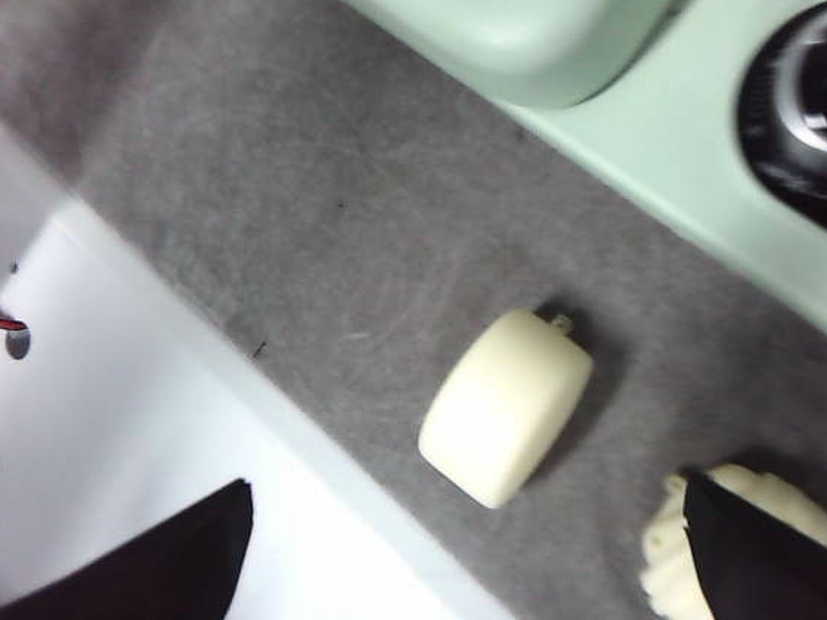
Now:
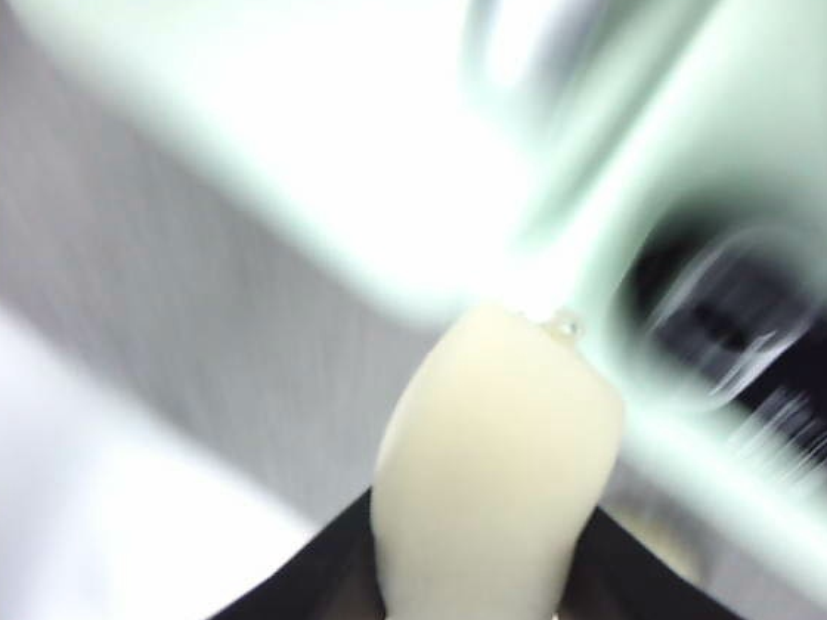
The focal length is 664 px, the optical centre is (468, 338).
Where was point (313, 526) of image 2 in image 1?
[380, 484]
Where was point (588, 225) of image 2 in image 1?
[696, 43]
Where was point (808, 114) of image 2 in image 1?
out of view
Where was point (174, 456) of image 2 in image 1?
[258, 397]
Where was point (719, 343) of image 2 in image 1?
out of view
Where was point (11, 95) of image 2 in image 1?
[187, 45]
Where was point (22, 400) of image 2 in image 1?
[137, 334]
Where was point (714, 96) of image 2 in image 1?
out of view
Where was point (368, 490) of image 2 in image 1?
on the gripper
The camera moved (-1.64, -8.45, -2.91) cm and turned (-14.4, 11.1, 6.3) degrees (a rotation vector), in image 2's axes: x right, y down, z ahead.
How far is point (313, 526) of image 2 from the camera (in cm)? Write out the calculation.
Match in image 1: (380, 484)
Lens distortion: small
Without the rotation = (380, 484) rotated by (14.4, -11.1, -6.3) degrees = (256, 333)
Shift in y = 333 - 526 = -193 px
Pixels from centre = 333 - 338 = -5 px
Depth = (focal length * move down - pixels from centre * move ahead) / shift = (664 * (-8.45) - (-5) * (-2.91)) / (-193) = (-5610.8 - 14.55) / (-193) = -5625.35 / (-193) = 29.1 cm
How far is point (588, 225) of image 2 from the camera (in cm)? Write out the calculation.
Match in image 1: (696, 43)
Lens distortion: small
Without the rotation = (696, 43) rotated by (14.4, -11.1, -6.3) degrees = (538, -187)
Shift in y = -187 - 225 = -412 px
Pixels from centre = -187 - 338 = -525 px
Depth = (focal length * move down - pixels from centre * move ahead) / shift = (664 * (-8.45) - (-525) * (-2.91)) / (-412) = (-5610.8 - 1527.75) / (-412) = -7138.55 / (-412) = 17.3 cm
